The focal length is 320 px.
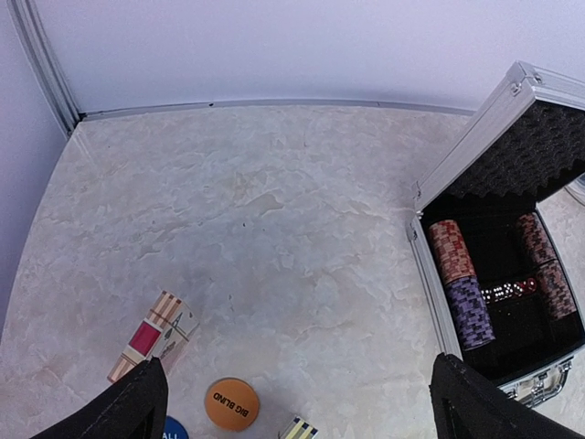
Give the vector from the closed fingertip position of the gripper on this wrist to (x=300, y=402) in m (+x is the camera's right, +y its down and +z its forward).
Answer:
(0.005, 0.114, 0.167)

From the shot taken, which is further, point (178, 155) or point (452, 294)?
point (178, 155)

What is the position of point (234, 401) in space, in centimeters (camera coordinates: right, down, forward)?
(-5.3, 16.3, 25.6)

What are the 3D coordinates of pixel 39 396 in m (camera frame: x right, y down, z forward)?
(-0.269, 0.187, 0.231)

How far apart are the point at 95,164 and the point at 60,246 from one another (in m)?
0.14

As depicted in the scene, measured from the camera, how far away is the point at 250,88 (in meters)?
0.50

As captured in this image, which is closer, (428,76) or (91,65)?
(91,65)

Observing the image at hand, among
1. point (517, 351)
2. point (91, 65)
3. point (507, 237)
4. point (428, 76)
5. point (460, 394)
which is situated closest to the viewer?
point (460, 394)

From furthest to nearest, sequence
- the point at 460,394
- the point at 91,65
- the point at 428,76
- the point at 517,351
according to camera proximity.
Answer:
the point at 428,76 > the point at 91,65 > the point at 517,351 > the point at 460,394

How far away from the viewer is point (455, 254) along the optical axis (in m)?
0.30

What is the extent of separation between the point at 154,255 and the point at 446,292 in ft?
1.03

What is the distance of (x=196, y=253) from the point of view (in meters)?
0.34

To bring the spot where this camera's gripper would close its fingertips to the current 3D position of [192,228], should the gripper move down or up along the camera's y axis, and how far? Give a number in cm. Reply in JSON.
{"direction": "up", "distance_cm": 4.2}

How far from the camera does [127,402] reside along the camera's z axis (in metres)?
0.07

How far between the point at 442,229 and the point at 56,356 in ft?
1.45

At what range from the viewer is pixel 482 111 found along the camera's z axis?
207 mm

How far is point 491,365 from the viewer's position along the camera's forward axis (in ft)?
0.86

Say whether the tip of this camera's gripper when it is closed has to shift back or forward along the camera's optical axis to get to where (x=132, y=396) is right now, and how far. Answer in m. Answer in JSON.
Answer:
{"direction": "back", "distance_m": 0.021}

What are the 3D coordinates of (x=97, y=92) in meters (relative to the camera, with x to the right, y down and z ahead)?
(-0.343, -0.223, 0.463)

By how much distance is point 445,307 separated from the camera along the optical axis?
28.5 cm

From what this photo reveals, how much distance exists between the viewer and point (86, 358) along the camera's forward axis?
0.26 meters

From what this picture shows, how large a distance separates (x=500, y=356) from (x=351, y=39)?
0.47 m

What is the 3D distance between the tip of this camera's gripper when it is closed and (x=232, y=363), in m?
0.21

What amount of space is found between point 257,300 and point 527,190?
1.213ft

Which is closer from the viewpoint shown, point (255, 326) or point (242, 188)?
point (255, 326)

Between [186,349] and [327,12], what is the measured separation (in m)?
0.46

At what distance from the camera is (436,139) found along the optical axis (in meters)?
0.47
